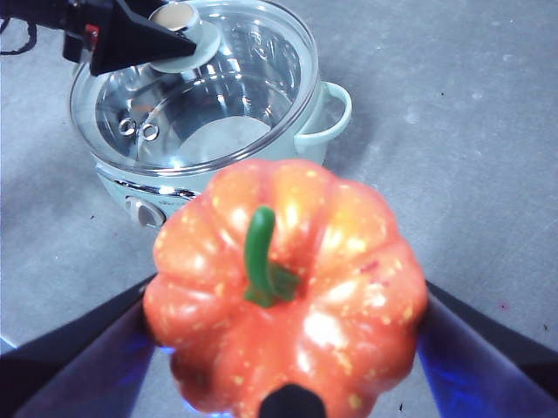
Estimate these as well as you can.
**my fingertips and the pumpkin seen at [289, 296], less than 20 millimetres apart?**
nope

